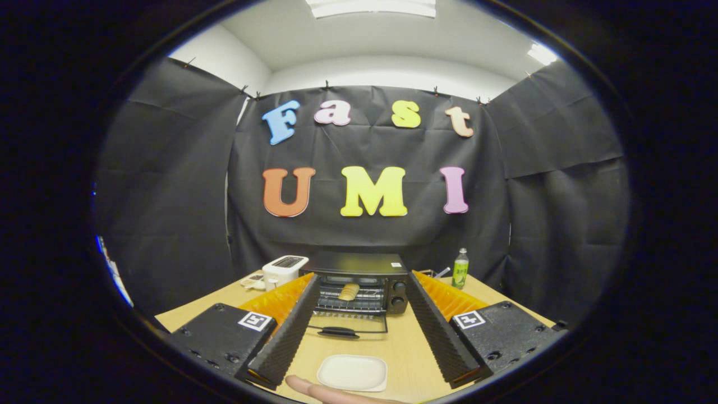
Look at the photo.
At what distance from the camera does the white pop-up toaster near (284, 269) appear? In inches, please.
Around 20.5 in.

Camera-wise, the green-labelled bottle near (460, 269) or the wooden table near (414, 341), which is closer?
The wooden table.

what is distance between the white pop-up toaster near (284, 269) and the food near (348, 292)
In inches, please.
Around 8.9 in.

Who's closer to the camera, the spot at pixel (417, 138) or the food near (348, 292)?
The food near (348, 292).

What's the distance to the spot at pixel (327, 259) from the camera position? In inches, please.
Around 23.6 in.

